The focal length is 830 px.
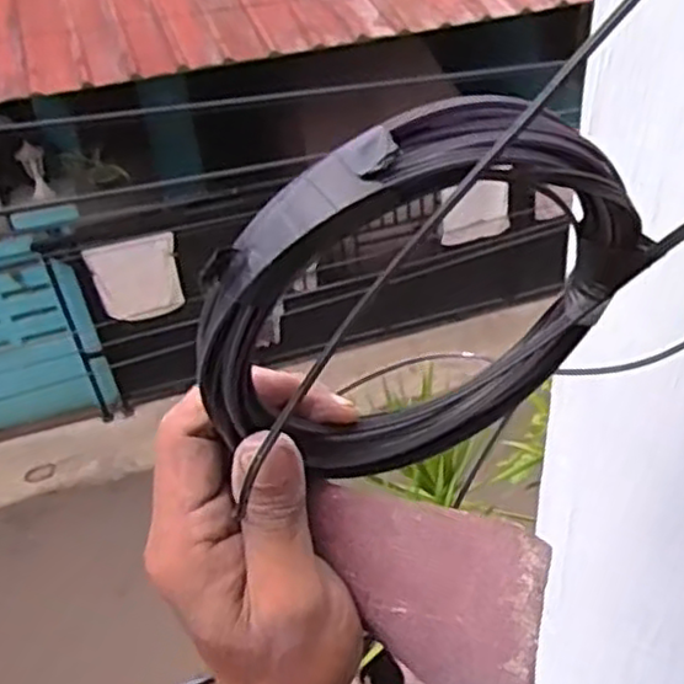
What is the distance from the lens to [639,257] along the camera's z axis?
11.56 inches

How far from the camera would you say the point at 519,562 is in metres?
0.283

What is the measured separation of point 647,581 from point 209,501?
0.312 m

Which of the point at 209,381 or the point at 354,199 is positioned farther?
the point at 209,381

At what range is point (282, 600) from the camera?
11.13 inches

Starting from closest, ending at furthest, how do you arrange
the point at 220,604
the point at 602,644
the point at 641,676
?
the point at 220,604 → the point at 641,676 → the point at 602,644

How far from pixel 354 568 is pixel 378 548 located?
12mm

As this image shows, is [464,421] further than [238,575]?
Yes

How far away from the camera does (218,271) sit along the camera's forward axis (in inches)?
9.48

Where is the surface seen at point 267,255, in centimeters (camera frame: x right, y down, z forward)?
(-2.0, -2.4, 23.3)

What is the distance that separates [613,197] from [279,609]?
0.583 feet

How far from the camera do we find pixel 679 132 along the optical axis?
35.1cm

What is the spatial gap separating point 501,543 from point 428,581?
0.095 ft

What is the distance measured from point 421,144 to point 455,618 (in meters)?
0.162

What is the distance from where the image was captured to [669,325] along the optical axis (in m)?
0.376

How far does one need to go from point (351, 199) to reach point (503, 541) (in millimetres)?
139

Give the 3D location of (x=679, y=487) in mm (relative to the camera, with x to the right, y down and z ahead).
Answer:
(175, 76, 420)

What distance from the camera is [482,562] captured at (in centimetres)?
28.6

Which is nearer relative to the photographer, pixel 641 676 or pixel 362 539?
pixel 362 539

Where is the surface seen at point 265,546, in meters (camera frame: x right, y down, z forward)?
(-0.027, 0.071, 0.288)

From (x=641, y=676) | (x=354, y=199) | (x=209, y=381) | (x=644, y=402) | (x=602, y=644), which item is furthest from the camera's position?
(x=602, y=644)

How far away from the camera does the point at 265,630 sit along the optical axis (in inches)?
11.15

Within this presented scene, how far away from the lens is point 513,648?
0.900 feet
